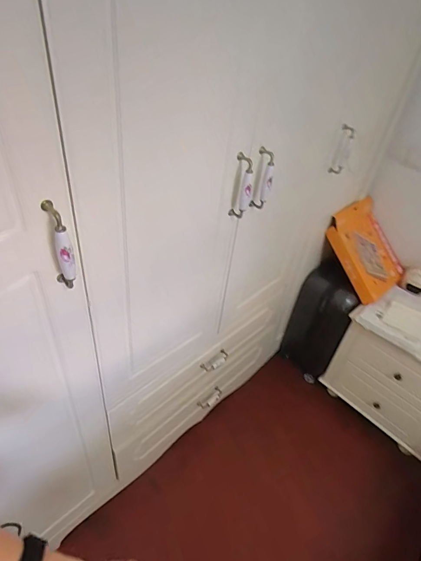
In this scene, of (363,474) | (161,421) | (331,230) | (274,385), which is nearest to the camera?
(161,421)

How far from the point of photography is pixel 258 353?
5.101 feet

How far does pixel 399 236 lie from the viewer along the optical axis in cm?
141.6

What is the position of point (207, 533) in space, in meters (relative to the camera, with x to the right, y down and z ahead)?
(-0.012, 0.905, 1.234)

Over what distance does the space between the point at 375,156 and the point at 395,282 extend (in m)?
0.505

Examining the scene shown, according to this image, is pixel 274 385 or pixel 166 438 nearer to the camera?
pixel 166 438

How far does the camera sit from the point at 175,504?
127.4 cm

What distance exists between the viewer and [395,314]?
1.283 metres

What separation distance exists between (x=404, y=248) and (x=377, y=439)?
2.721ft

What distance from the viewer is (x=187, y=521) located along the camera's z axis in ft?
4.080

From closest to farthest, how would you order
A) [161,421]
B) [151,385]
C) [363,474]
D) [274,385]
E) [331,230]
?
1. [151,385]
2. [161,421]
3. [331,230]
4. [363,474]
5. [274,385]

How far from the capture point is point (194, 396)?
1.261m

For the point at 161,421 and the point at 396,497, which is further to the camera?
the point at 396,497

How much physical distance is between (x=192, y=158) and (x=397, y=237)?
1.090 m

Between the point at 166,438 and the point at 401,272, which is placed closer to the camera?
the point at 166,438

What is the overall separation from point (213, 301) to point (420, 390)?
2.847 ft

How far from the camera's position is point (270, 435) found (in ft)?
5.106

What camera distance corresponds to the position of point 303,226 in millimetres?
1187

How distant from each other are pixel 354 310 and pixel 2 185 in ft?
4.111

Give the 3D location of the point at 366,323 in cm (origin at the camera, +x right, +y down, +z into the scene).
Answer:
(57.4, 15.9, 126.6)

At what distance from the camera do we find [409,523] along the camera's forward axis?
128.0 cm

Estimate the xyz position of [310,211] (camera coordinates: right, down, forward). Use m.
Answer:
(0.334, -0.232, 1.158)

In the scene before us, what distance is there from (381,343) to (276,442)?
653mm
